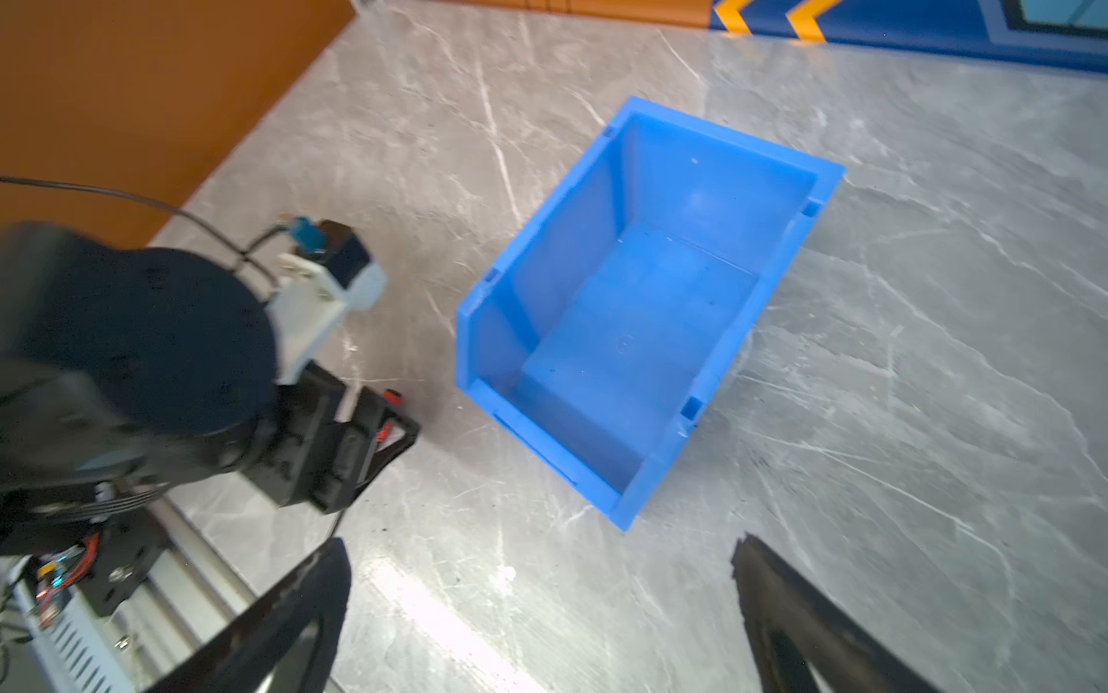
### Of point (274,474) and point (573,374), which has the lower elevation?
It's point (573,374).

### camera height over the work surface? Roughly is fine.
The camera is at 313 mm.

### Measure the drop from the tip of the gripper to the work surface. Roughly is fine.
The tips are 208 mm up.

